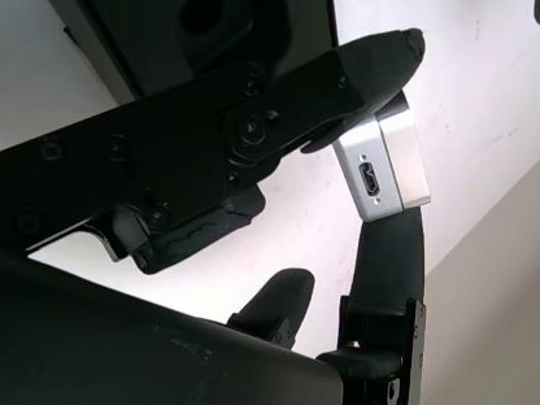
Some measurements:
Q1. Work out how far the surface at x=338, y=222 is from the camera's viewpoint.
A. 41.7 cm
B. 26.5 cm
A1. A

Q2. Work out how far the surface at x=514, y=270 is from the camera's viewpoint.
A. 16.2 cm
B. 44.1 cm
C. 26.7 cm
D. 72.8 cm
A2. D

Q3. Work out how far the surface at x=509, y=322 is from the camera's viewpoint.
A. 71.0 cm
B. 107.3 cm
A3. A

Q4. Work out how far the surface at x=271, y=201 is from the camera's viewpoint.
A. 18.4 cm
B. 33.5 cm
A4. B

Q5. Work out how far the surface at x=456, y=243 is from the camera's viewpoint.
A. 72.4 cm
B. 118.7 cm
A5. A

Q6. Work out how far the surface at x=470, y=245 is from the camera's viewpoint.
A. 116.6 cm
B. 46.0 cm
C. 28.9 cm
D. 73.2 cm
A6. D

